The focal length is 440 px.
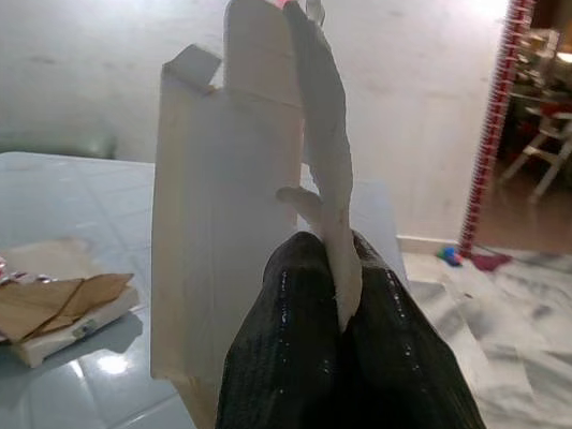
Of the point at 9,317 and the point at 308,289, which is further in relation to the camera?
the point at 9,317

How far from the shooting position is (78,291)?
1.167 feet

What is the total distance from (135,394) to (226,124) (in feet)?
0.719

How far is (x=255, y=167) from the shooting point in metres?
0.144

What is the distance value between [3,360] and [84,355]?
5.5 centimetres

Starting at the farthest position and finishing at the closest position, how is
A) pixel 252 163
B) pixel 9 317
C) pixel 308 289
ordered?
pixel 9 317 > pixel 252 163 > pixel 308 289

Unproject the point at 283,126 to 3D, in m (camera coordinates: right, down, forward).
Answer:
(-0.001, -0.029, 0.145)

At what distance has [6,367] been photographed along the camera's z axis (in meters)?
0.302

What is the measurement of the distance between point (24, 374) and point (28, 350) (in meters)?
0.016

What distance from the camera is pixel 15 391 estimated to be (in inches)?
11.07

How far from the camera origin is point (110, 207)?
62.3 cm

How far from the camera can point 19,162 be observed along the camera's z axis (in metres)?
0.856

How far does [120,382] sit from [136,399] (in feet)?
0.072

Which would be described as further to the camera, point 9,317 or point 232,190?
point 9,317

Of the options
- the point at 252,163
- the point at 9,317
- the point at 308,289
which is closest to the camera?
the point at 308,289

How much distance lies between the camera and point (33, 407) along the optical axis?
0.271m

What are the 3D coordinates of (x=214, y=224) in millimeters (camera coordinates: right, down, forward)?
(-24, 3, 146)

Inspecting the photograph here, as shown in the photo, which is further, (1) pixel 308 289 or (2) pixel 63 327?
(2) pixel 63 327

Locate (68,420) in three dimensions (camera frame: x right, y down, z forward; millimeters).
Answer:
(-133, 126, 261)

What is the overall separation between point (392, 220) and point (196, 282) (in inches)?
19.92

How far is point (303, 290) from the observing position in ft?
0.208

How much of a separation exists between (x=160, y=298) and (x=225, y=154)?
55mm

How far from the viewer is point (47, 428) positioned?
0.838ft
